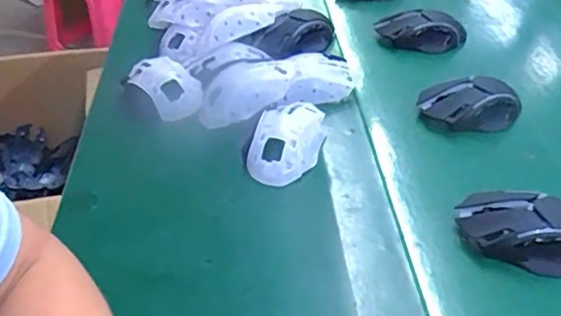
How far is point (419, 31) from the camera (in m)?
0.718
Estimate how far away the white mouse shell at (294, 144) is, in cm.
56.6
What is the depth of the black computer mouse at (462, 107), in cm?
60.8
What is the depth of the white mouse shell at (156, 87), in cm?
63.5
